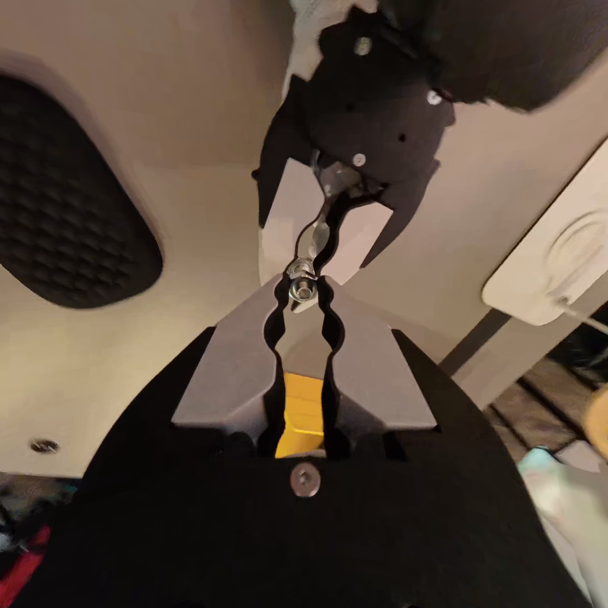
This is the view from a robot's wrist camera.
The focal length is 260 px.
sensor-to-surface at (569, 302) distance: 38.5cm
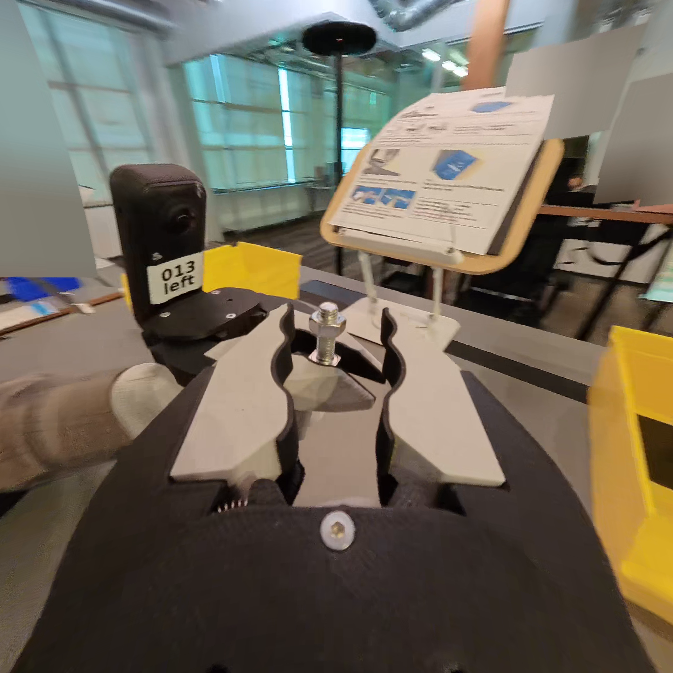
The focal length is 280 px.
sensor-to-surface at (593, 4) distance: 253.2cm
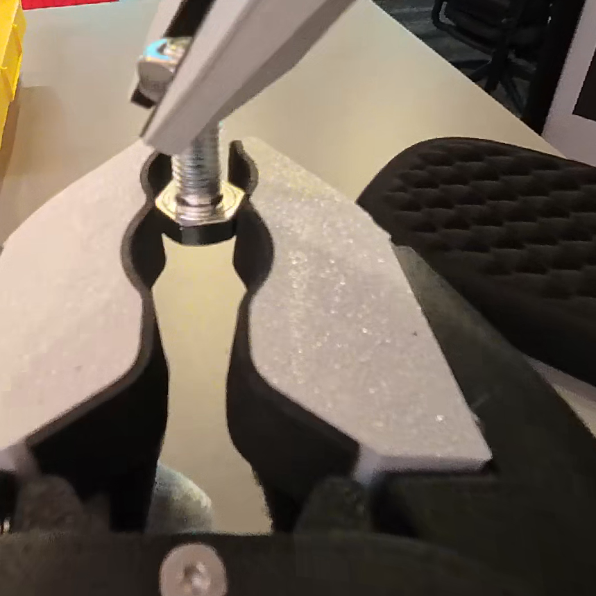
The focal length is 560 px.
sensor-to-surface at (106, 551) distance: 5.4cm
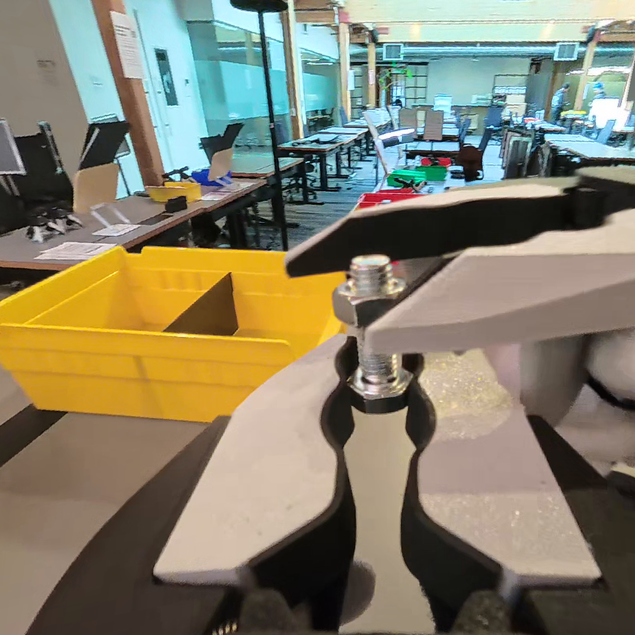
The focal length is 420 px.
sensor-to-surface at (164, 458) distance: 37.2cm
